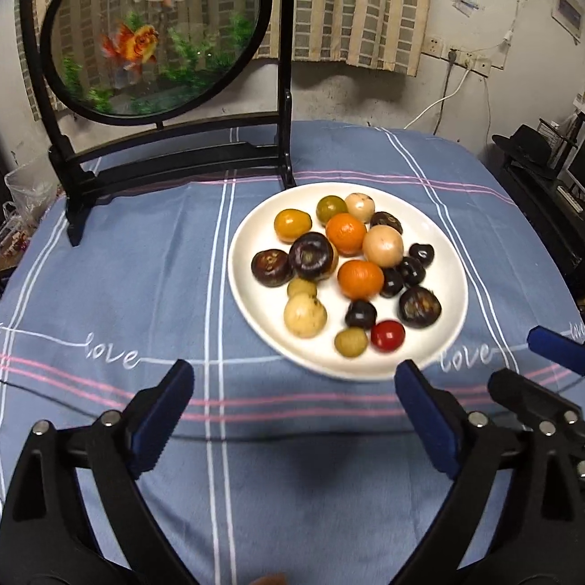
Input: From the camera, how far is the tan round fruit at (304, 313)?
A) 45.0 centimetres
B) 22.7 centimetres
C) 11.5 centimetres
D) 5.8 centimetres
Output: B
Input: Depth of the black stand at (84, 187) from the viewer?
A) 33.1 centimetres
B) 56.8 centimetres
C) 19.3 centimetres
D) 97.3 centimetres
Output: A
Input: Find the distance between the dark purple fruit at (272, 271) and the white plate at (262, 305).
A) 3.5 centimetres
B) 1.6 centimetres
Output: A
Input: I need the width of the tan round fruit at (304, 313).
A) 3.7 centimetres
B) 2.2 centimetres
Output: A
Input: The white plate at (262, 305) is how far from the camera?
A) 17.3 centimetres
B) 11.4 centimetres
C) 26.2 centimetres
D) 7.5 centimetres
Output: C
